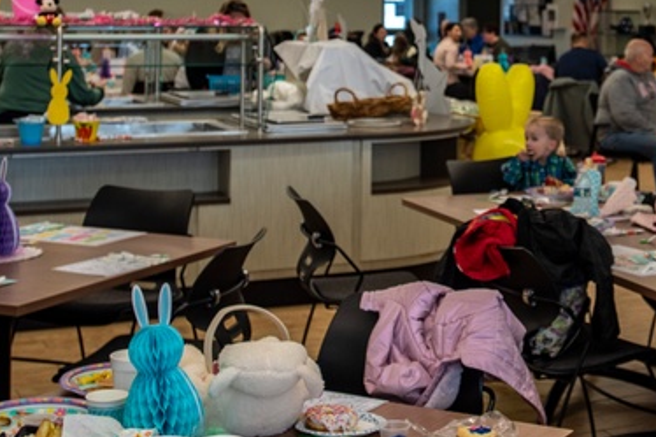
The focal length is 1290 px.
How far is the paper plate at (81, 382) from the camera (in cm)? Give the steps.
Edge pixels: (59, 387), (112, 370)
Real size: about 11.7 cm
Size in pixels = sqrt((112 - 59)^2 + (387 - 370)^2) = 56 px
Depth = focal length * real size / size in pixels = 1290 * 11.7 / 56 = 269.5 cm
